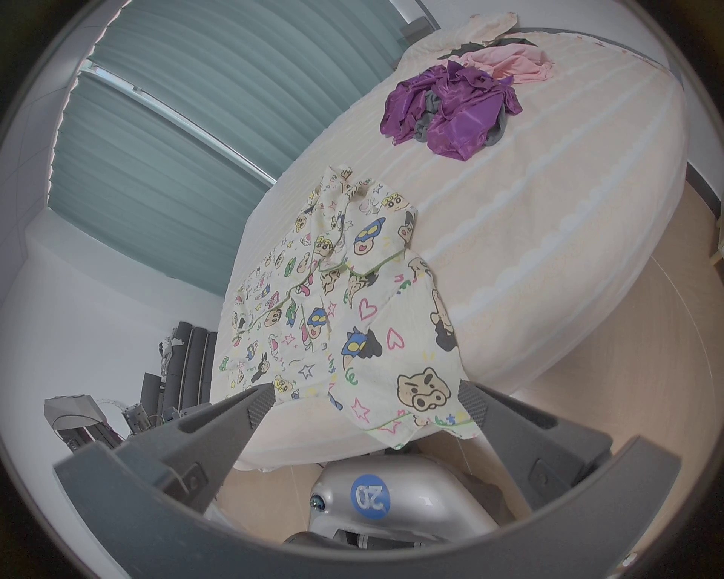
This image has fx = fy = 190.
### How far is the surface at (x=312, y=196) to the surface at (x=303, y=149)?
136 cm.

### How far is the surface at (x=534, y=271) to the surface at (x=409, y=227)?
15 cm.

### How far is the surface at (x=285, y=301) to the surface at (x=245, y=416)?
33 cm.

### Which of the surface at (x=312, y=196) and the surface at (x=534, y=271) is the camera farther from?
The surface at (x=312, y=196).

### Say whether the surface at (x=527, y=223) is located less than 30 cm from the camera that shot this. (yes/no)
Yes.

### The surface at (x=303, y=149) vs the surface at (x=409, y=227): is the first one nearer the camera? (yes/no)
No.

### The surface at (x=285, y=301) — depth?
37 cm.

